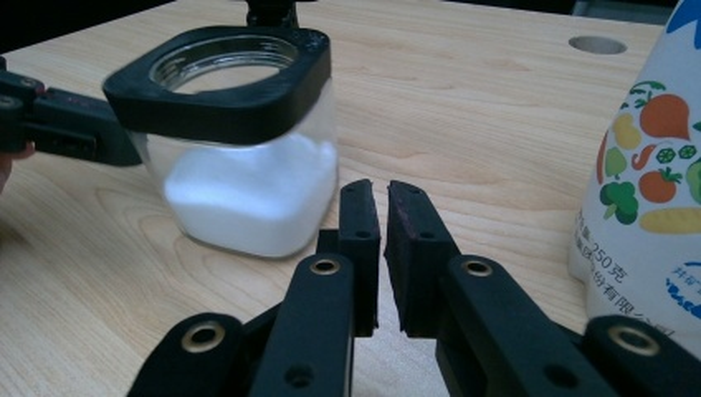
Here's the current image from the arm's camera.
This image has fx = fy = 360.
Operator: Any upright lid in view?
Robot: no
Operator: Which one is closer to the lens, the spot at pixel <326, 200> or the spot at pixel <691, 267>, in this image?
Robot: the spot at pixel <691, 267>
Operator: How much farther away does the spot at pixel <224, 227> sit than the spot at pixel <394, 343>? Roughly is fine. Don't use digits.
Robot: twenty-four millimetres
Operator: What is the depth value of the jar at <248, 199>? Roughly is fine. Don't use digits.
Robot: one hundred fifty millimetres
